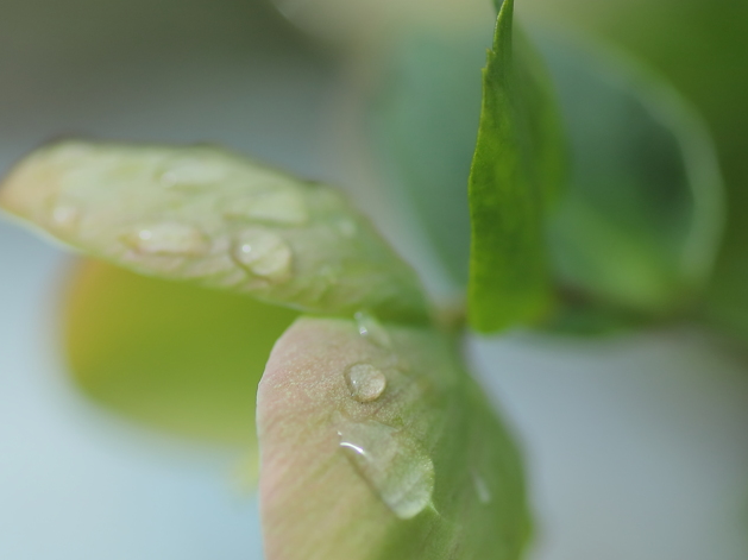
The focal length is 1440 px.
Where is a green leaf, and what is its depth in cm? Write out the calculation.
Pixel: (214, 225)
Edge pixels: (10, 174), (415, 280)
Size in the image = √((415 - 10)² + (280 - 174)²) = 419 px
Actual size ≈ 2.1 cm
Distance = focal length × actual size / size in the image = 1440 × 2.1 / 419 = 7.2 cm
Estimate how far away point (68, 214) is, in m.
0.07
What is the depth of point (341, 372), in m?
0.07
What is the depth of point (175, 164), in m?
0.08
